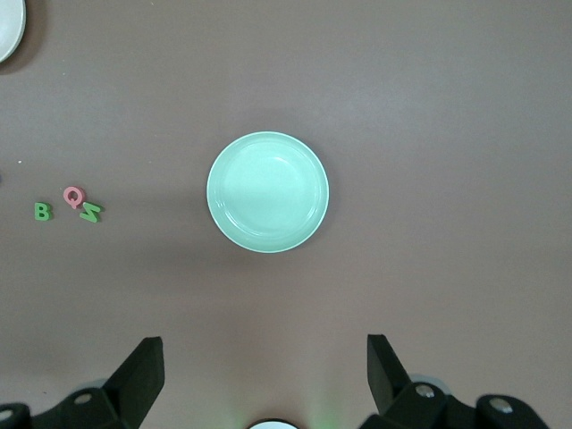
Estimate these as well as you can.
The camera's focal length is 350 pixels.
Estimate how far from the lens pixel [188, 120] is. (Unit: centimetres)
I'd estimate 56.5 cm.
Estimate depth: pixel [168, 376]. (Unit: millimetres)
I'd say 662 mm.
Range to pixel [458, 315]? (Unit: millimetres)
615 mm from the camera.
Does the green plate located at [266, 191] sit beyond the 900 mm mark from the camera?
No.
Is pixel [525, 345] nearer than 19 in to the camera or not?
No.
